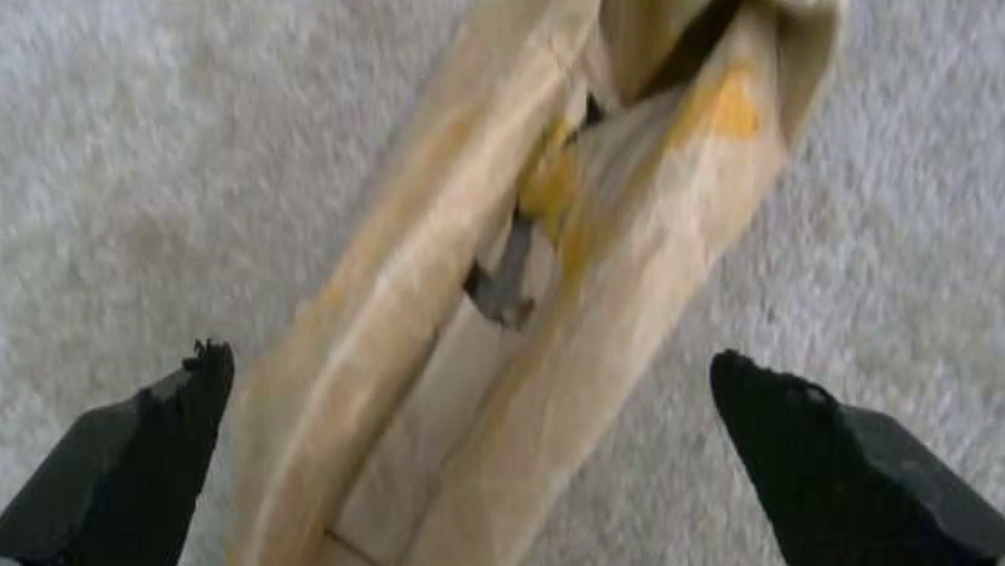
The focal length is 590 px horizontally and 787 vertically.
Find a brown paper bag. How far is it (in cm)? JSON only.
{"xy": [541, 199], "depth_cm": 14.1}
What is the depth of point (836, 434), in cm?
9.2
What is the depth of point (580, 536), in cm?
15.2
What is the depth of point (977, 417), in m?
0.161
